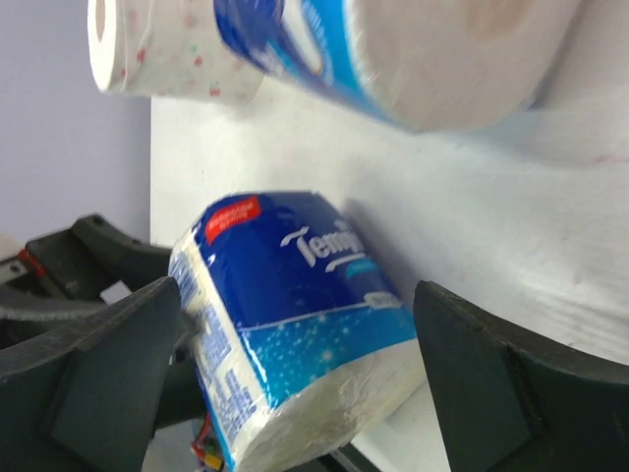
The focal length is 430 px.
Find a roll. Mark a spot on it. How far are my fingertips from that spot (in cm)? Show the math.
Where the fingertips would meet: at (295, 287), depth ~ 14.9 cm
Roll: at (436, 64), depth ~ 12.6 cm
Ahead = object depth - fingertip depth = 12.6 - 14.9 = -2.3 cm
Right of the fingertips ~ 4.2 cm
Down from the fingertips ~ -6.9 cm
Distance = sqrt(ahead**2 + right**2 + down**2) = sqrt((-2.3)**2 + 4.2**2 + (-6.9)**2) = 8.4 cm
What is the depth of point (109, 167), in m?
0.631
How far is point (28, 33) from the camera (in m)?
0.543
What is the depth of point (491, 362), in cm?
8.8
